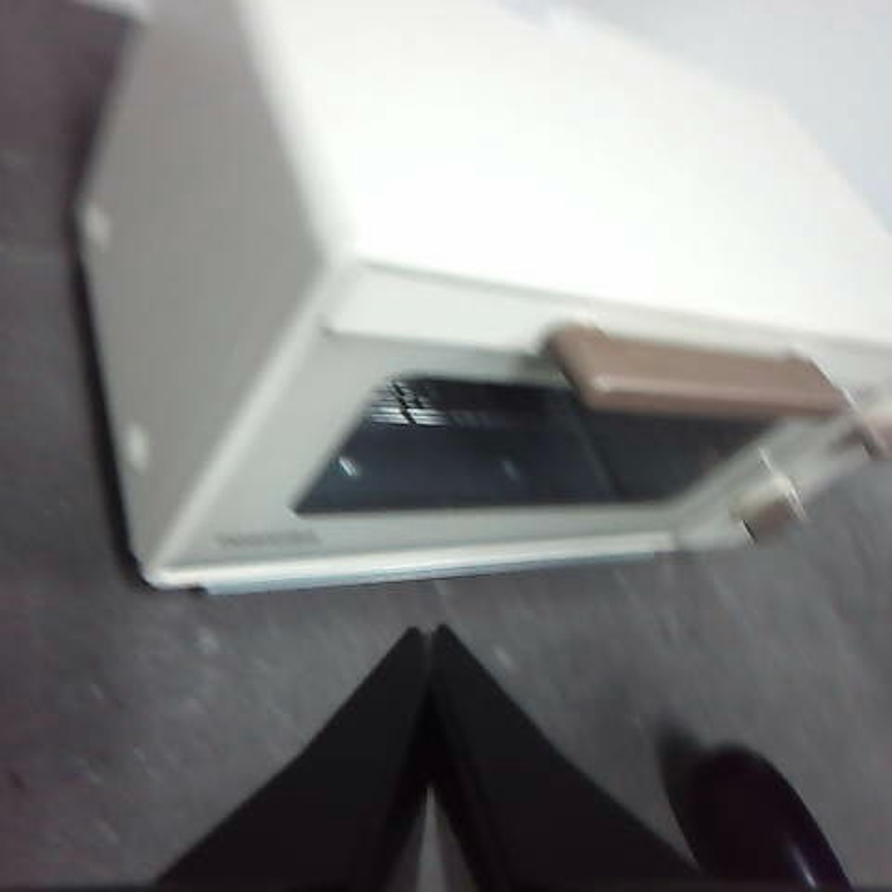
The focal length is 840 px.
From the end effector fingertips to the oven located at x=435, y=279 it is 12.5 cm.
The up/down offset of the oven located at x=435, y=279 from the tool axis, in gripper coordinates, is 3.4 cm up.
